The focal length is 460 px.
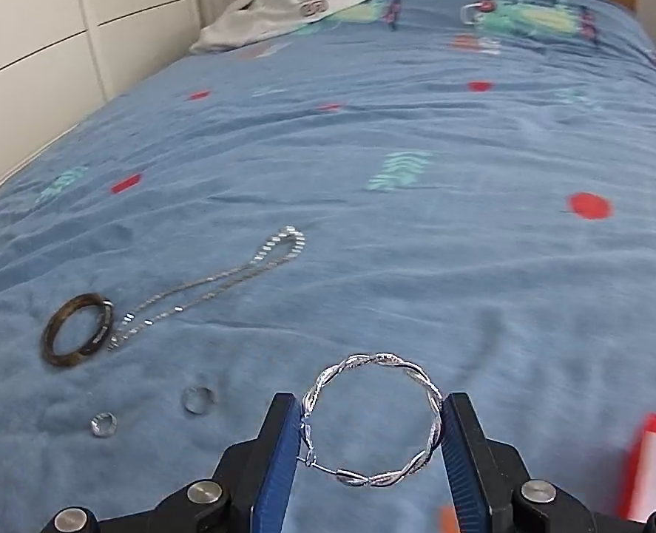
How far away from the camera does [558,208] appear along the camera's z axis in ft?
1.259

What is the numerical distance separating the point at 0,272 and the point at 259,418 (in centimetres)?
40.3

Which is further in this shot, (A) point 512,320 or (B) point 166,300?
(B) point 166,300

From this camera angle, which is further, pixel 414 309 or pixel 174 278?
pixel 174 278

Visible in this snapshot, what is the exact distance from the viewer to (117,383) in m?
0.297

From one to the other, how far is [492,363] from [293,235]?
205mm

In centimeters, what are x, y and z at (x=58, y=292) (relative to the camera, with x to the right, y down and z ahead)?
(-26.8, 2.2, 39.5)

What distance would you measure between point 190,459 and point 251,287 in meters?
0.147

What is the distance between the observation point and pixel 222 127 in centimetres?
64.9

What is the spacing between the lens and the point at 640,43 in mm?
922

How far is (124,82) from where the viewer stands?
59.36 inches

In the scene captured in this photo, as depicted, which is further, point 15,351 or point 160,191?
point 160,191

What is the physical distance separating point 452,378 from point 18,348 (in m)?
0.369

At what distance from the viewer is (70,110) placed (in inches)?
51.01

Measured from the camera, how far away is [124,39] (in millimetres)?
1456

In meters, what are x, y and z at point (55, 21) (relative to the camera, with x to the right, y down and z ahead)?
(-0.903, -0.798, 1.136)

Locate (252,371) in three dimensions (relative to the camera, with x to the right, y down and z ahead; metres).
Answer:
(-0.049, 0.067, 0.284)

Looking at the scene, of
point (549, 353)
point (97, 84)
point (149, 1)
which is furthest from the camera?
point (149, 1)

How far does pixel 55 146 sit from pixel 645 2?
188.1cm

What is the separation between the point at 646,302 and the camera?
27.3cm

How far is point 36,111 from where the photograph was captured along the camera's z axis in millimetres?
1164

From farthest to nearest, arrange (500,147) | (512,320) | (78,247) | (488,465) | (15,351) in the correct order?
(500,147) → (78,247) → (15,351) → (512,320) → (488,465)

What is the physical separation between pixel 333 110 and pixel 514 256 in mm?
398
